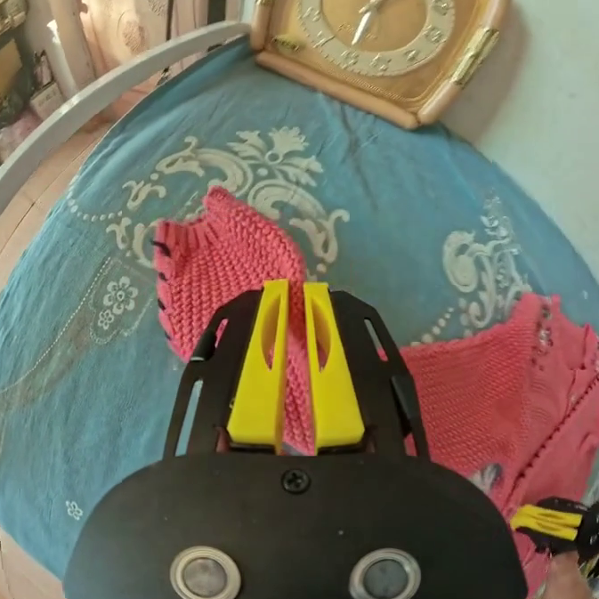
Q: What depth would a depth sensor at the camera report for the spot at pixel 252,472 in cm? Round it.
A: about 5 centimeters
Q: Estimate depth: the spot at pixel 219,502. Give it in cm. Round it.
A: about 4 centimeters
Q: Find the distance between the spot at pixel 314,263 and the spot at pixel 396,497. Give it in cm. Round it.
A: about 17 centimeters
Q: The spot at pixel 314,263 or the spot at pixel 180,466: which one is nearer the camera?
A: the spot at pixel 180,466
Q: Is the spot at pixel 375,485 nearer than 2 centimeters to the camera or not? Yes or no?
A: no
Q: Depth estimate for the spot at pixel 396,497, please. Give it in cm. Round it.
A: about 4 centimeters
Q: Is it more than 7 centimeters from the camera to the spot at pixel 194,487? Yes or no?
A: no
